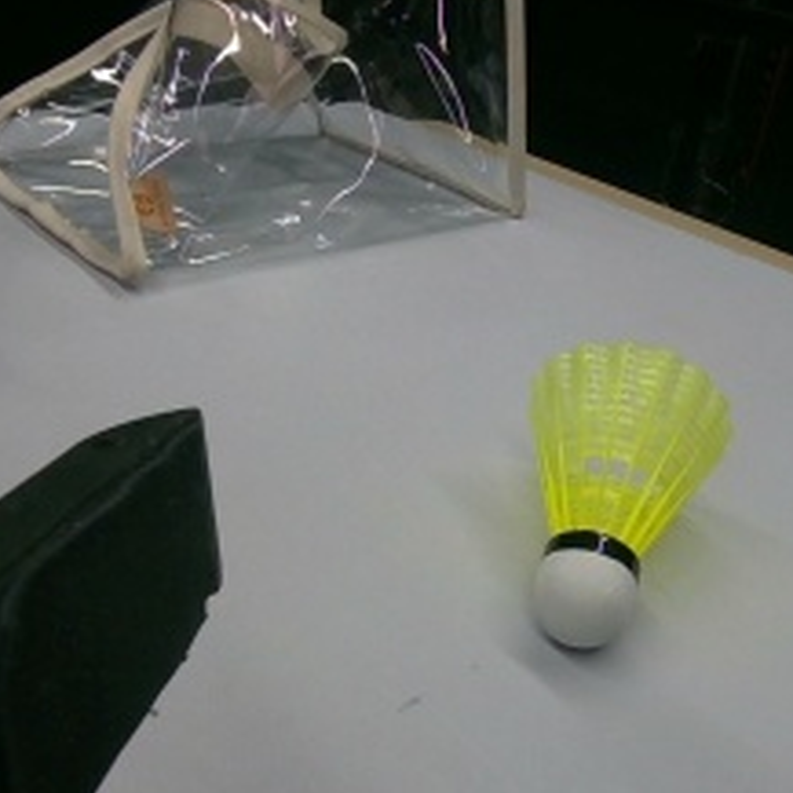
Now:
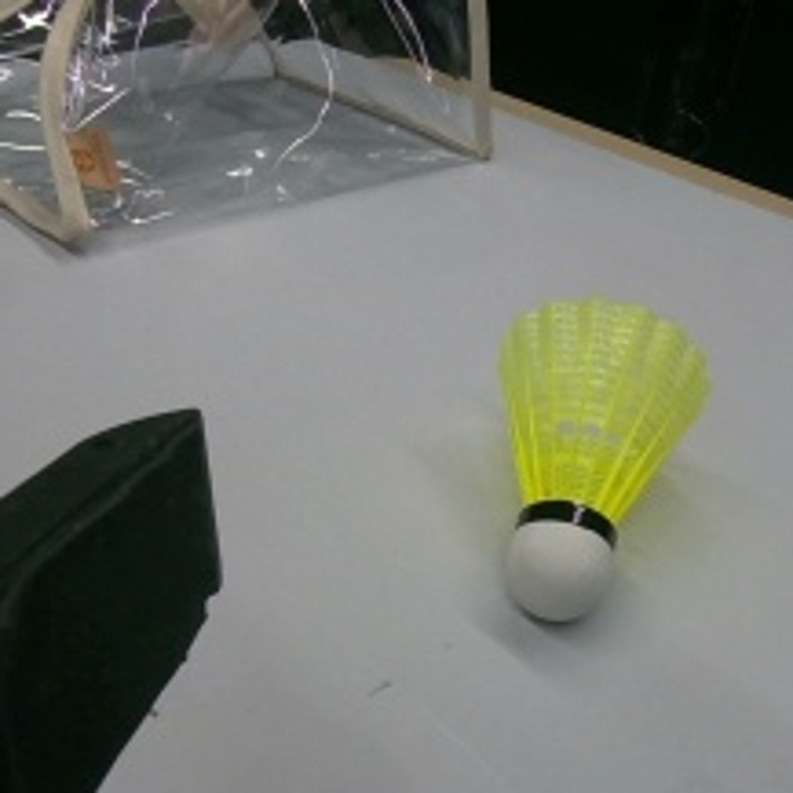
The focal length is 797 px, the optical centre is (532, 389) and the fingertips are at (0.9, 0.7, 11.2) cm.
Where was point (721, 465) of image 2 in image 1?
[742, 510]
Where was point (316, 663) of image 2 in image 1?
[345, 679]
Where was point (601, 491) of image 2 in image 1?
[626, 524]
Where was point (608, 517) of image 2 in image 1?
[632, 548]
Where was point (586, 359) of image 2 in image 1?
[615, 399]
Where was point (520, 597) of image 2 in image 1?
[546, 624]
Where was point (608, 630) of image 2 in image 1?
[629, 658]
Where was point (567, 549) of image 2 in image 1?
[592, 578]
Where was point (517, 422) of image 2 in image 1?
[546, 456]
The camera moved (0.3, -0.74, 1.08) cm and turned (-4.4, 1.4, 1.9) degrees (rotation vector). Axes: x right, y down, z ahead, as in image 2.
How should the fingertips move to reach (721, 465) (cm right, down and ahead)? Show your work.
Match in image 1: (742, 510)
Lens distortion: small
Corrected for the turn = (742, 510) rotated by (4.4, -1.4, -1.9) degrees = (722, 441)
Shift in y = 441 - 465 = -24 px
Pixels from centre = 441 - 389 = 52 px
Depth = (focal length * move down - pixels from centre * move ahead) / shift = (797 * (-0.74) - 52 * 1.08) / (-24) = (-589.78 - 56.16) / (-24) = -645.94 / (-24) = 26.9 cm
Right of the camera = (x - centre x) * depth / focal length = (721 - 532) * 26.9 / 797 = 6.4 cm
Down from the camera = (y - centre y) * depth / focal length = (465 - 389) * 26.9 / 797 = 2.6 cm
From the fingertips = (right, down, depth) - fingertips = (6.4, 2.6, 26.9) - (0.9, 0.7, 11.2) = (5.5, 1.9, 15.7) cm
Is that point where the fingertips would close? no
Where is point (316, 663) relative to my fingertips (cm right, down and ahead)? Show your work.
Match in image 1: (345, 679)
Lens distortion: small
Corrected for the turn = (345, 679) rotated by (4.4, -1.4, -1.9) degrees = (338, 619)
Shift in y = 619 - 663 = -44 px
Pixels from centre = 619 - 389 = 230 px
Depth = (focal length * move down - pixels from centre * move ahead) / shift = (797 * (-0.74) - 230 * 1.08) / (-44) = (-589.78 - 248.4) / (-44) = -838.18 / (-44) = 19.0 cm
Right of the camera = (x - centre x) * depth / focal length = (316 - 532) * 19.0 / 797 = -5.1 cm
Down from the camera = (y - centre y) * depth / focal length = (663 - 389) * 19.0 / 797 = 6.5 cm
From the fingertips = (right, down, depth) - fingertips = (-5.1, 6.5, 19.0) - (0.9, 0.7, 11.2) = (-6.0, 5.8, 7.8) cm
Is that point where the fingertips would close? no
